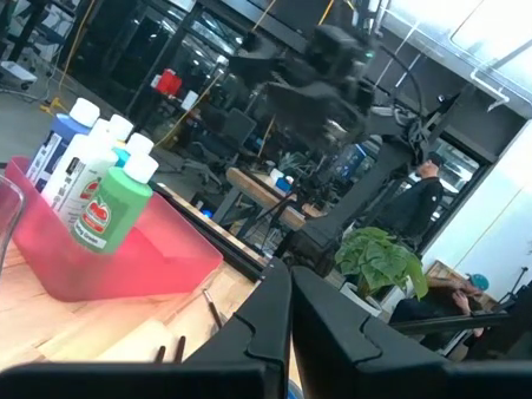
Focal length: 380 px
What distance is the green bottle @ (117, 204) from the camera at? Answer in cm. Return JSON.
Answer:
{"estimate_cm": 36.8}
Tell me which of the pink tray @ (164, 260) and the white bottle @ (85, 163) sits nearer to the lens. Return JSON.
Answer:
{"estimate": "white bottle"}
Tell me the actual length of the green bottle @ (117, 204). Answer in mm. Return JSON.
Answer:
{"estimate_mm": 108}
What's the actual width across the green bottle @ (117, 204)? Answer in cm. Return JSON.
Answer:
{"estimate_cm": 4.7}
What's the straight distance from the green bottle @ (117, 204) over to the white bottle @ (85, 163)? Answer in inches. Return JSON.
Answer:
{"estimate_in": 2.4}
